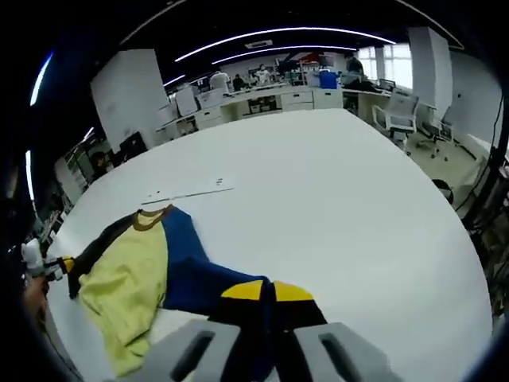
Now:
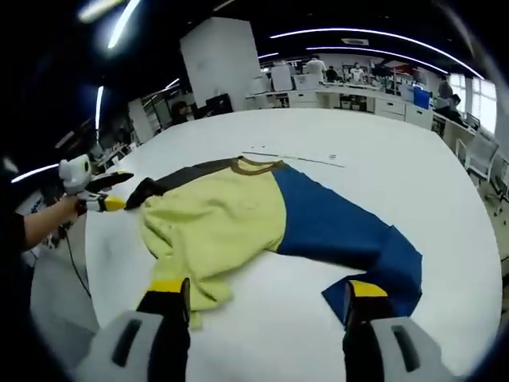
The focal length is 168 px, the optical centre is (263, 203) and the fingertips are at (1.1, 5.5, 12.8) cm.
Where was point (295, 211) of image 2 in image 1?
[176, 259]
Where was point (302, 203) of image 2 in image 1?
[183, 249]
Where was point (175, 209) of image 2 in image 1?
[99, 283]
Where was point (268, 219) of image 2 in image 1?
[160, 275]
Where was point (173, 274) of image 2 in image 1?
[114, 343]
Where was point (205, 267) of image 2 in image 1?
[127, 334]
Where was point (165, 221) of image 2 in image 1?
[95, 297]
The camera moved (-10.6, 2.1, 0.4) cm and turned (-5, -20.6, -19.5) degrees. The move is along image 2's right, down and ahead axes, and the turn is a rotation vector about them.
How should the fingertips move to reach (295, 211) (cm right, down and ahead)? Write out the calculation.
Same point in image 1: (176, 259)
Lens distortion: too large to triangulate
Depth by eye: about 25.1 cm
Right of the camera: about 4.9 cm
Down from the camera: about 1.3 cm
Offset = (right, down, depth) - fingertips = (4.9, 1.3, 25.1) - (1.1, 5.5, 12.8) = (3.8, -4.2, 12.3) cm
Between the fingers? no
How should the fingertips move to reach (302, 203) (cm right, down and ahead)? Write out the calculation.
Same point in image 1: (183, 249)
Lens distortion: too large to triangulate
Depth by eye: about 26.2 cm
Right of the camera: about 6.2 cm
Down from the camera: about 0.1 cm
Offset = (right, down, depth) - fingertips = (6.2, 0.1, 26.2) - (1.1, 5.5, 12.8) = (5.1, -5.4, 13.4) cm
Between the fingers? no
